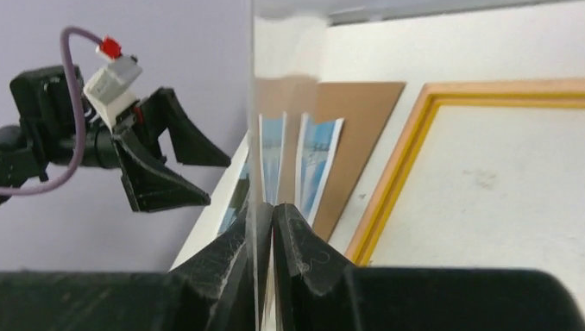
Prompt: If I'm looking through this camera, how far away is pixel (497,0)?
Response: Close to 470mm.

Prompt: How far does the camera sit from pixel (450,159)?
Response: About 421mm.

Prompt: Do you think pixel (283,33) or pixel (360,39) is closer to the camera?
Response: Pixel (360,39) is closer.

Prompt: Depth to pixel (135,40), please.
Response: Its depth is about 765mm.

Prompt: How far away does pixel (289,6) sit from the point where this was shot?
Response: 781mm, roughly.

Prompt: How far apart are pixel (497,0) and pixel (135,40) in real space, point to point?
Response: 656mm or so.

